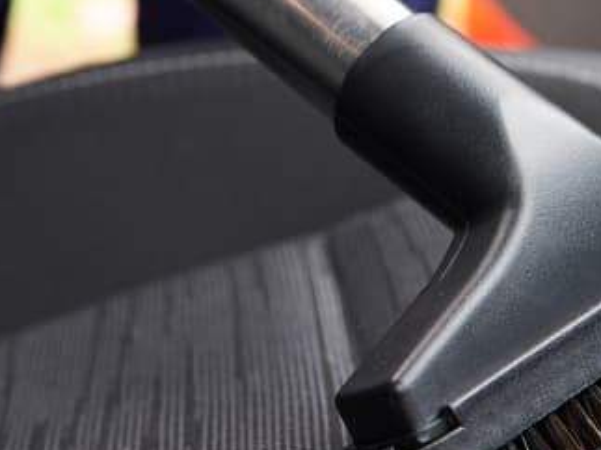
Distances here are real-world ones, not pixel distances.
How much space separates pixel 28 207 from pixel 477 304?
0.29 metres

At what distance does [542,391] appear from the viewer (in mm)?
389

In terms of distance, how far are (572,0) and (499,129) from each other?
91 centimetres

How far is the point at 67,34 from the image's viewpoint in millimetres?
1134

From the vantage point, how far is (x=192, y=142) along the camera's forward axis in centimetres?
64

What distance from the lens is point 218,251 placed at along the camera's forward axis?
63 centimetres

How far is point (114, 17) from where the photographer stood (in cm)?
96

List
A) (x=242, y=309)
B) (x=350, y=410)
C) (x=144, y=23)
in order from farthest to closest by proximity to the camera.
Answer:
(x=144, y=23)
(x=242, y=309)
(x=350, y=410)

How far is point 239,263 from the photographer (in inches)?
24.7

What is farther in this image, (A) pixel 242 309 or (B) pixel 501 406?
(A) pixel 242 309

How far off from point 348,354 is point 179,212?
0.46 ft

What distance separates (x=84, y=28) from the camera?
3.56ft

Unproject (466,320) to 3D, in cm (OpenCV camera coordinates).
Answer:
(4, 2, 39)

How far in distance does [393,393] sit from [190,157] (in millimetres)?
278

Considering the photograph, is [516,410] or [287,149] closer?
[516,410]

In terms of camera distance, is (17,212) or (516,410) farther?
(17,212)

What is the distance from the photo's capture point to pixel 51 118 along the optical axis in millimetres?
637

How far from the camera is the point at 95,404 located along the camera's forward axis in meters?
0.53

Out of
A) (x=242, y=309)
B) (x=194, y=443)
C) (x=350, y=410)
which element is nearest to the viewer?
(x=350, y=410)

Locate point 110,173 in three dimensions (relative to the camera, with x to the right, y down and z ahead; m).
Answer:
(-0.08, -0.02, 0.64)

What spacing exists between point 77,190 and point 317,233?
0.10 meters

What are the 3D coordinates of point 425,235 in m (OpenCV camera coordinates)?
(0.05, 0.00, 0.57)

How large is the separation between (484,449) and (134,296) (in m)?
0.27
